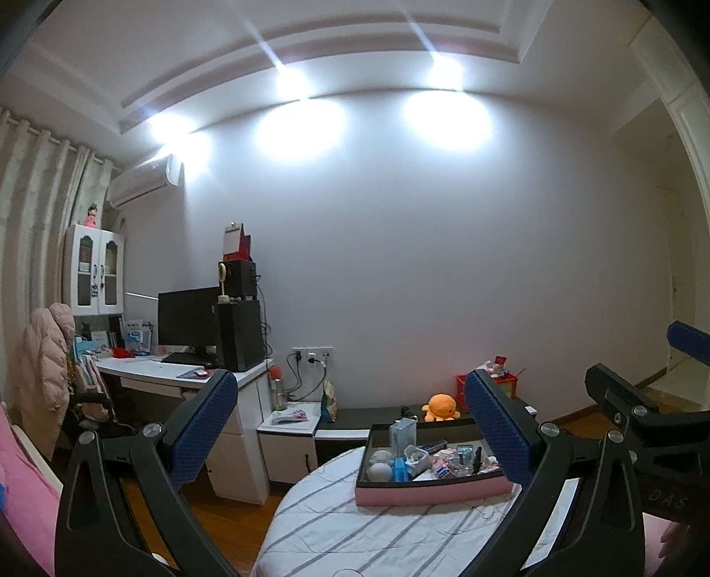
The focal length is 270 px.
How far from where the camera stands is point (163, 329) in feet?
4.98

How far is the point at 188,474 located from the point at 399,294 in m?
1.55

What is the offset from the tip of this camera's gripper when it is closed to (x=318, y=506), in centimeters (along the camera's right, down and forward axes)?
(-5.3, 34.2, 23.9)

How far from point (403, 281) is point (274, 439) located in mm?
1123

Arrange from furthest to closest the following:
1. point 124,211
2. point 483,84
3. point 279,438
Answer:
1. point 124,211
2. point 483,84
3. point 279,438

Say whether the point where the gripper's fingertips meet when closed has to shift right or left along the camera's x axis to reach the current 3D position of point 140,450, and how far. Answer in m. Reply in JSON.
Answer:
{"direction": "left", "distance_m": 0.062}

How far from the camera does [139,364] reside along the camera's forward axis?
4.422 ft

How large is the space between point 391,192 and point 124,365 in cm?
206.9

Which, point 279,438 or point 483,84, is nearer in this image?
point 279,438

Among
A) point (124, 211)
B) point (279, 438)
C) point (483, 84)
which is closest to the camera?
point (279, 438)

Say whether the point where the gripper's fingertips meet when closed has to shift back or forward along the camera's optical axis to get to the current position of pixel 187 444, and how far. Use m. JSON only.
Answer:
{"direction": "back", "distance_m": 0.064}

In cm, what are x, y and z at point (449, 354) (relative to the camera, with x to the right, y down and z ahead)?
(60.2, 37.7, 152.9)

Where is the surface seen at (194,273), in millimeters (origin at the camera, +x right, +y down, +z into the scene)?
(-1085, -131, 1708)

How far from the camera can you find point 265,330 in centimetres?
163.8

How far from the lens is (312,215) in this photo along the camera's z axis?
1636 mm

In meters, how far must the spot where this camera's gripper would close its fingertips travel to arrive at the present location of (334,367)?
1.52

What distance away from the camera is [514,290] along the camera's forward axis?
59.19 inches

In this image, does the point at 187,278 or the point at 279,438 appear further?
the point at 187,278

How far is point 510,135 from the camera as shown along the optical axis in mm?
1529

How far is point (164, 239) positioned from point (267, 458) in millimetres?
1717

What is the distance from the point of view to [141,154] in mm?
1853

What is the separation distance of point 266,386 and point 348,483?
110.4 centimetres

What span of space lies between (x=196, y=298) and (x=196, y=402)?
167.9 cm

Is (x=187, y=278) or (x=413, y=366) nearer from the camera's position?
(x=413, y=366)

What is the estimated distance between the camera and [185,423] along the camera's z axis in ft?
0.23

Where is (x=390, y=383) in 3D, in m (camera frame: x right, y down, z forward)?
(0.251, 0.548, 1.555)

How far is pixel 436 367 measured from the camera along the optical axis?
5.030ft
